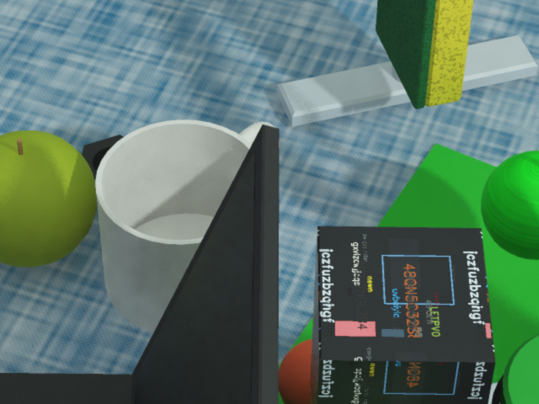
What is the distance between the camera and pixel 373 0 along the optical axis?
3.573 ft

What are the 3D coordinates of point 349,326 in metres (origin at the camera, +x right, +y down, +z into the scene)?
(0.032, 0.050, 0.665)

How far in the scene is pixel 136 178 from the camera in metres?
0.917

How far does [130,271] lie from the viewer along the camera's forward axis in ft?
2.852

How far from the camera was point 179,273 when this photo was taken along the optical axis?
2.813 feet

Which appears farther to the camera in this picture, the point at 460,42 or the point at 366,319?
the point at 460,42

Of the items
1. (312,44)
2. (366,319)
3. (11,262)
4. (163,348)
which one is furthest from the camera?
(312,44)

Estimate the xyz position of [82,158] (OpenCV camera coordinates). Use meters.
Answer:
(-0.103, -0.024, 0.913)

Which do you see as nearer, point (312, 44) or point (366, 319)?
point (366, 319)

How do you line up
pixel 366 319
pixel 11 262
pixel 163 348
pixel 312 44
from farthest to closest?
pixel 312 44, pixel 11 262, pixel 163 348, pixel 366 319

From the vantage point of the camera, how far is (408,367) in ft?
2.155

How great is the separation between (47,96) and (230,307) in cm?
36.1

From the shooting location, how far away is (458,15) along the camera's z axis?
2.932 feet

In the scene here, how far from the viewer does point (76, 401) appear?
85.0 cm

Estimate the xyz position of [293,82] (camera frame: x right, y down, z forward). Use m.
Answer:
(0.015, -0.073, 1.014)

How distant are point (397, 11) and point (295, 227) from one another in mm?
136

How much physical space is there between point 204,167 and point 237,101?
11.0 cm

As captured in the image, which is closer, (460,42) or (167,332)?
(167,332)

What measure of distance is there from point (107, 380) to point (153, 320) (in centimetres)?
4.8

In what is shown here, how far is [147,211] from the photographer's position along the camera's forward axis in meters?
0.942

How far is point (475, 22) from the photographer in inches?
42.33

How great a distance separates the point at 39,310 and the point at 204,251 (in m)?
0.169

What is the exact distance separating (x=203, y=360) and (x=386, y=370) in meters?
0.100
